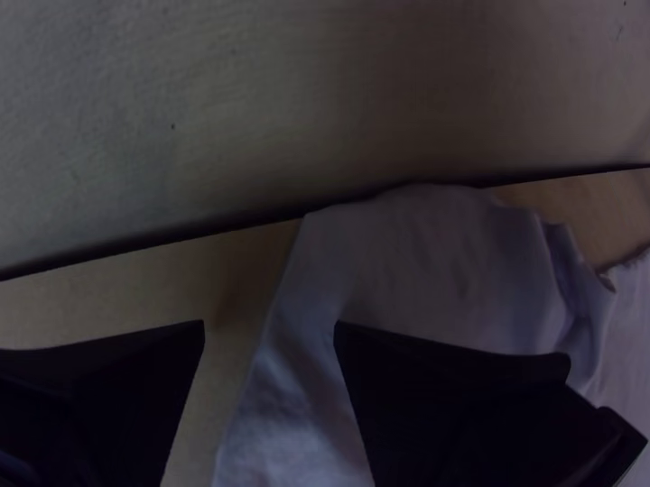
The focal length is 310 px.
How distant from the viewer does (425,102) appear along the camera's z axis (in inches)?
4.80

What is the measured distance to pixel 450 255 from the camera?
13.2 cm

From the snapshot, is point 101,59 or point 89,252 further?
point 89,252

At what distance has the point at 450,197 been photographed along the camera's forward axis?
0.472 feet

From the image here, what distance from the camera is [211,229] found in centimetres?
15.0

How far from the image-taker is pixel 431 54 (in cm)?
10.0

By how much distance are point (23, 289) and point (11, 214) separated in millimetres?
42

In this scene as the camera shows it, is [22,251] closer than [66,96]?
No

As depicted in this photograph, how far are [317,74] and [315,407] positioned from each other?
0.397ft

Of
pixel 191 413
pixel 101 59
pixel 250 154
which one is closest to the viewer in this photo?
pixel 101 59

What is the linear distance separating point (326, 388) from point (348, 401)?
0.033 feet

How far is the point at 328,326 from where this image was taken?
11.4cm

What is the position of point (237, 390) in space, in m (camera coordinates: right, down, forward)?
(-0.031, 0.056, 0.105)

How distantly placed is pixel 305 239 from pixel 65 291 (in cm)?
11.9

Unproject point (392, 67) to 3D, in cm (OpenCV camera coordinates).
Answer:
(2.8, -6.6, 10.3)

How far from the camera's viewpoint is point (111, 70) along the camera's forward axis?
7.0 centimetres

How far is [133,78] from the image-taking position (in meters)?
0.076
